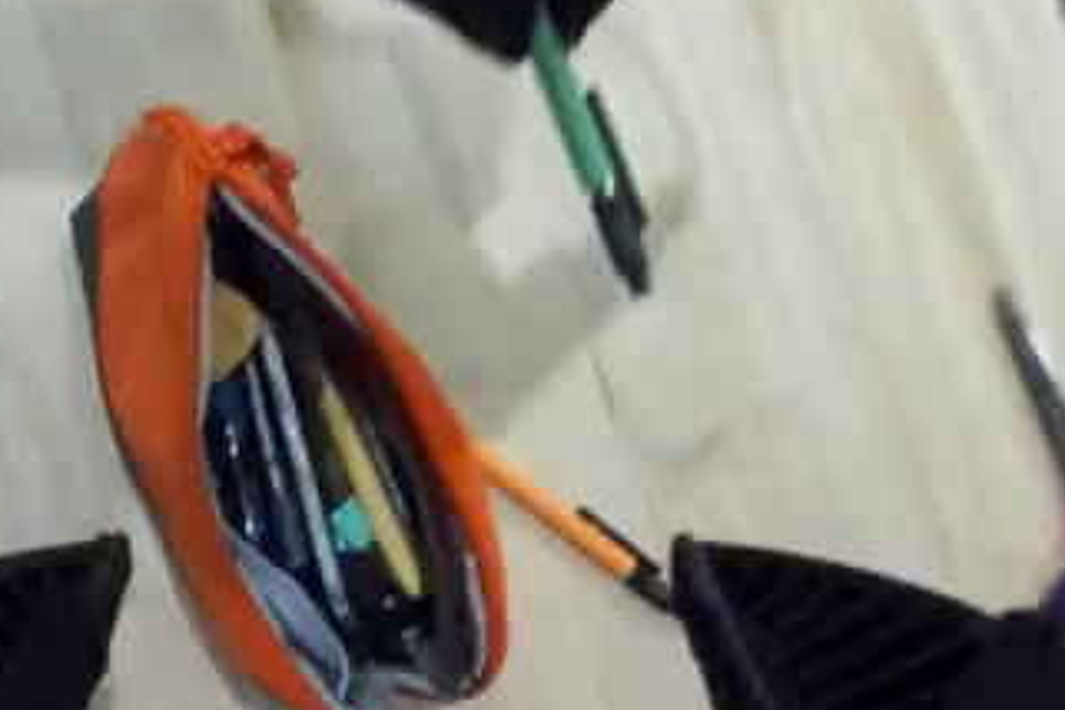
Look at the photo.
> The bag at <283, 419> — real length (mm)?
End to end, the bag at <283, 419> spans about 221 mm.
